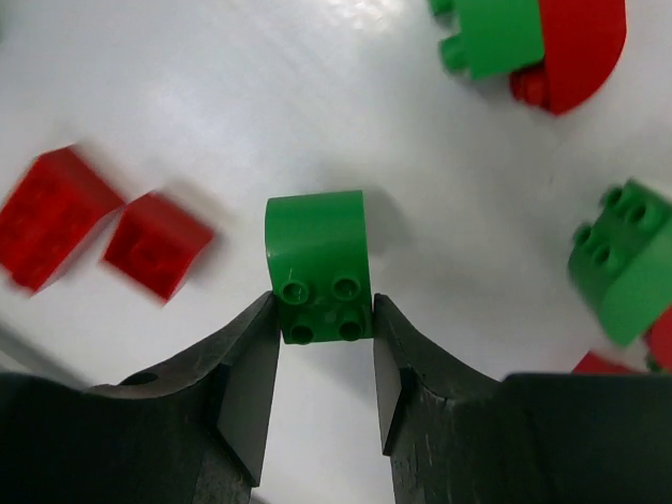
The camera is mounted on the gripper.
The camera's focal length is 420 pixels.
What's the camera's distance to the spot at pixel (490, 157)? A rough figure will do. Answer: 148mm
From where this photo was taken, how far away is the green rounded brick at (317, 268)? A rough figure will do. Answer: 130mm
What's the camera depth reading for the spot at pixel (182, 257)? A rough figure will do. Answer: 164mm
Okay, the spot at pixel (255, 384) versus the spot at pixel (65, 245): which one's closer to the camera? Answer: The spot at pixel (255, 384)
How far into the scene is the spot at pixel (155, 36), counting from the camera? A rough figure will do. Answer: 149mm
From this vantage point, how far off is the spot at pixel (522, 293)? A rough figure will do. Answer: 169mm
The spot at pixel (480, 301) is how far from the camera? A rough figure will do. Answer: 174mm
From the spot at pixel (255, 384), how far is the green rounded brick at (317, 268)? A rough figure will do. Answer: 41mm
